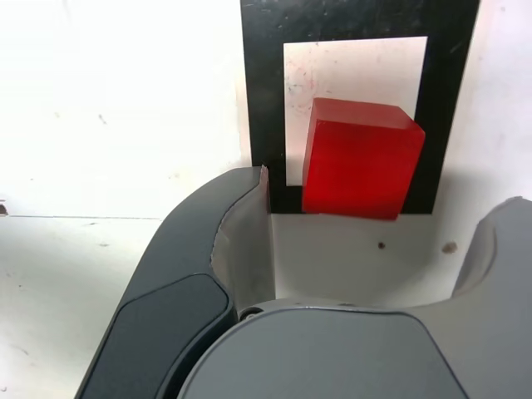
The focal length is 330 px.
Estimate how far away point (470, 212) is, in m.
0.17
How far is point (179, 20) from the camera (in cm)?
14.3
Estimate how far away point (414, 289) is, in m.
0.20
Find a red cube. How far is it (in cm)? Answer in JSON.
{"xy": [362, 159], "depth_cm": 12.6}
